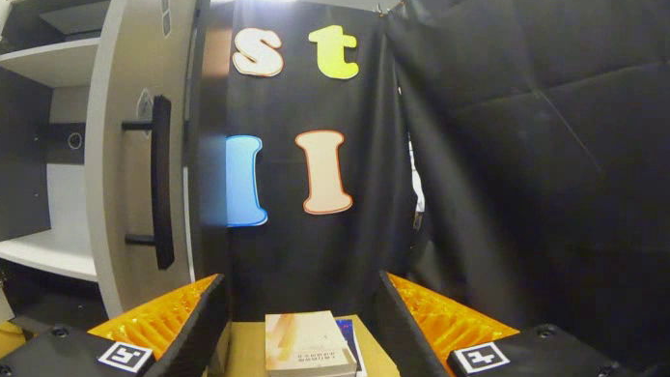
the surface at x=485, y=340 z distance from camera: 9.1 centimetres
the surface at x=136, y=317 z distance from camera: 9.5 centimetres
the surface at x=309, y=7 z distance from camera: 104.2 centimetres
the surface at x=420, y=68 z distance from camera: 94.5 centimetres
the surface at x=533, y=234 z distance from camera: 62.5 centimetres
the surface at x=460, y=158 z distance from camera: 85.1 centimetres
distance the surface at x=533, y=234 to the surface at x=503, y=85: 41.9 centimetres
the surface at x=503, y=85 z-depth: 65.5 centimetres
